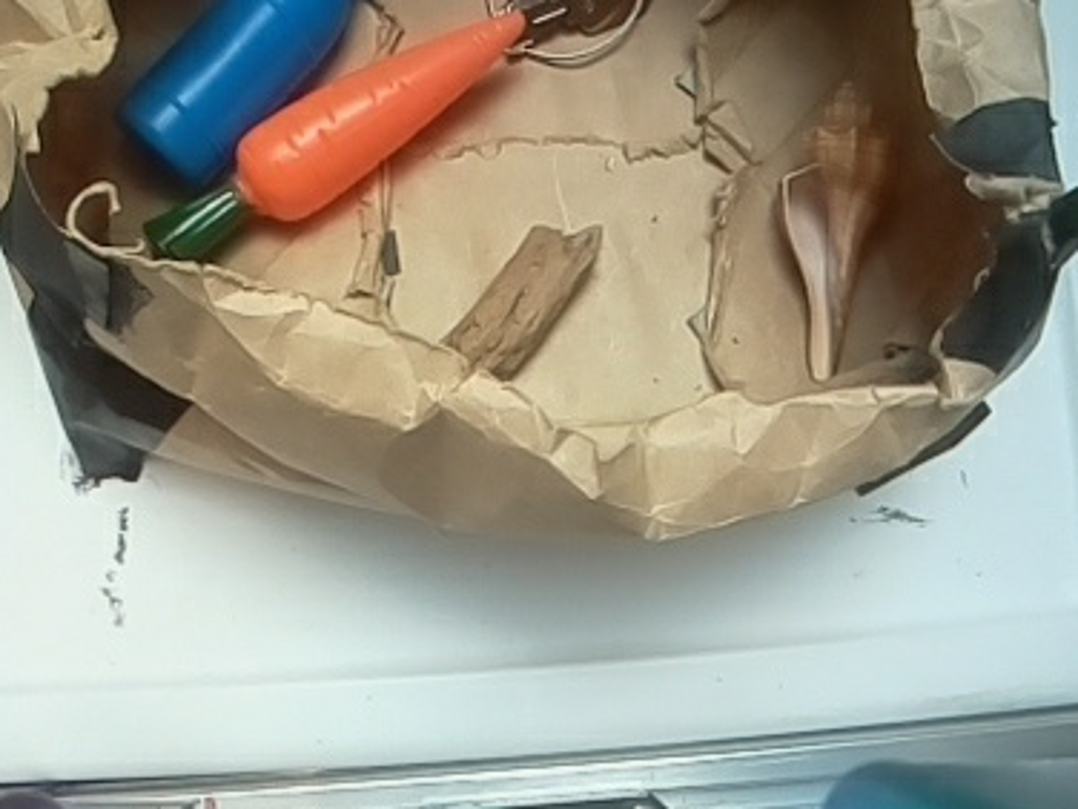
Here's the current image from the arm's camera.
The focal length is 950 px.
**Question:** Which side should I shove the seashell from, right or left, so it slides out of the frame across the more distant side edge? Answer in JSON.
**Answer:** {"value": "right"}

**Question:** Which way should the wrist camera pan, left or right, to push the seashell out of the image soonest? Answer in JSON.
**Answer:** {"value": "left"}

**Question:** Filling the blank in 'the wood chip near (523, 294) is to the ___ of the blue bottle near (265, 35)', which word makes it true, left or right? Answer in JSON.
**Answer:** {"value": "right"}

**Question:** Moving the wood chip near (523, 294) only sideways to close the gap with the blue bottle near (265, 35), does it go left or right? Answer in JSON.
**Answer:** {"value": "left"}

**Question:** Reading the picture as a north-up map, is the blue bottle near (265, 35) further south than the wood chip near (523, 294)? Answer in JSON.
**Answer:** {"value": "no"}

